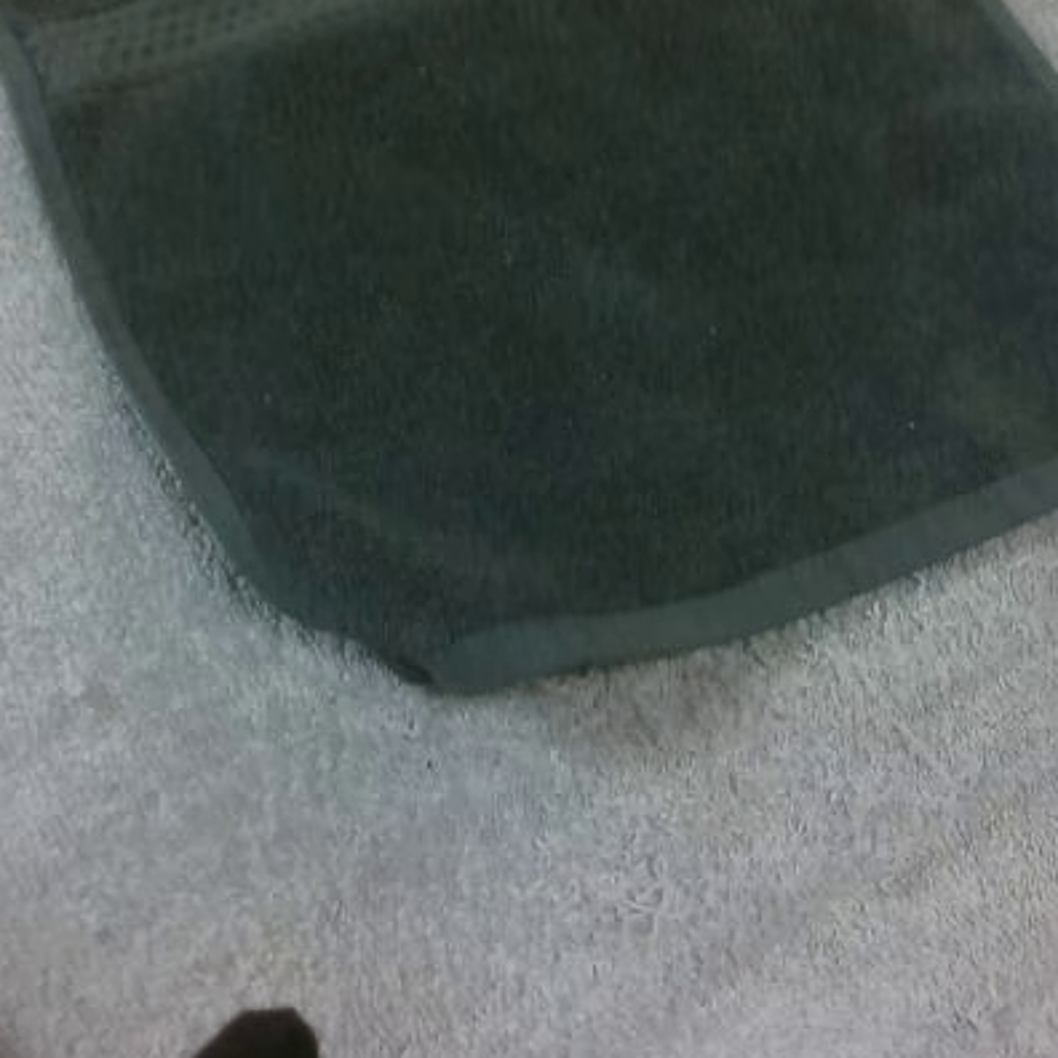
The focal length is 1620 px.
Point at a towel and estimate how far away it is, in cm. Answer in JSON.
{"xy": [586, 265], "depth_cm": 44.3}
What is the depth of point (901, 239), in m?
0.450
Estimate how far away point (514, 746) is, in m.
0.390
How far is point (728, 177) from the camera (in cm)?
45.4
